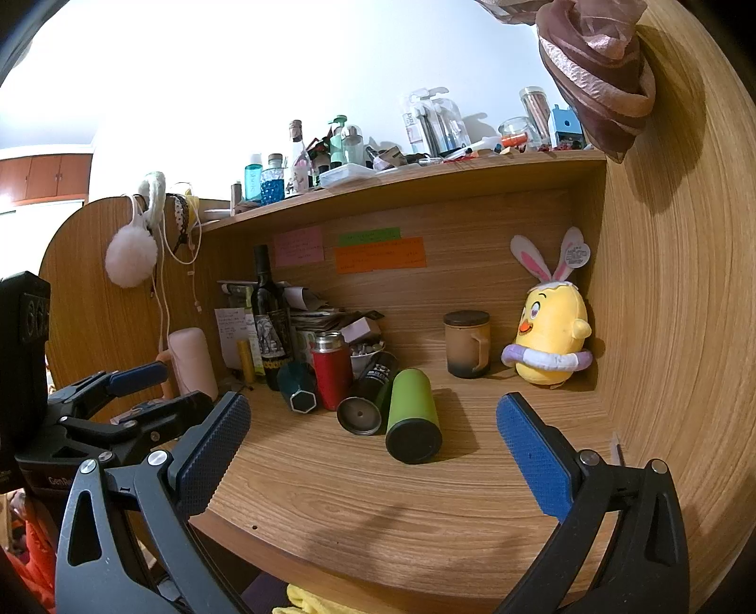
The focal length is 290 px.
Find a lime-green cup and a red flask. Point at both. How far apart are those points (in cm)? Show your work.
Lime-green cup: at (413, 433), depth ≈ 30.6 cm
Red flask: at (331, 361), depth ≈ 45.1 cm
Gap across the image ≈ 12.5 cm
Depth gap = 45.1 - 30.6 = 14.5 cm
Total distance = sqrt(gap across the image^2 + depth gap^2) = sqrt(12.5^2 + 14.5^2) = 19.1 cm
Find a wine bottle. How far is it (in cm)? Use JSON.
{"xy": [269, 303], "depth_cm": 54.0}
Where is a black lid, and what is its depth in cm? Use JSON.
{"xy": [458, 318], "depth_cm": 52.5}
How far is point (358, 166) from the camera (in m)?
0.372
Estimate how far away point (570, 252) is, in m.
0.422
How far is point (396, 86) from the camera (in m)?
0.539
